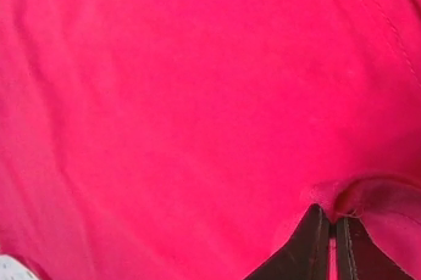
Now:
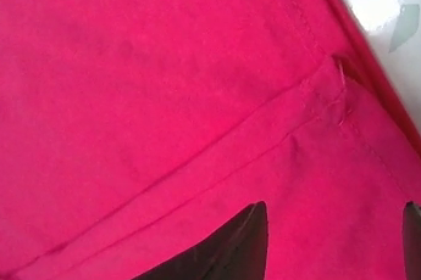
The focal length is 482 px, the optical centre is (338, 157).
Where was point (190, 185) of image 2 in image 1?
[267, 168]
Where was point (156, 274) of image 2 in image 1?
on the gripper
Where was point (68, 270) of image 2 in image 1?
[161, 255]
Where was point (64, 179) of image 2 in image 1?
[154, 168]
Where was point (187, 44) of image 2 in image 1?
[259, 27]
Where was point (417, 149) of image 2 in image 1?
out of view
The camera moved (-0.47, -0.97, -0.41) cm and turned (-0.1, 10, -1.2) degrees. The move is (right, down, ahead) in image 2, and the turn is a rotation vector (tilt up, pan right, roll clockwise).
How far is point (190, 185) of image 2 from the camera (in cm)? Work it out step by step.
In image 1: (267, 168)
Lens distortion: small
Without the rotation = (267, 168) rotated by (0.1, -10, 1.2) degrees = (178, 165)
Shift in y = 165 - 185 = -20 px
Pixels from centre = 165 - 157 = 8 px
Depth = (focal length · move down - pixels from centre · move ahead) / shift = (482 · (-0.97) - 8 · (-0.41)) / (-20) = (-467.54 - (-3.28)) / (-20) = -464.26 / (-20) = 23.2 cm
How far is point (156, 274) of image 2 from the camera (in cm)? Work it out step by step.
In image 1: it moves with the camera, so can't triangulate
Depth ≈ 8.9 cm
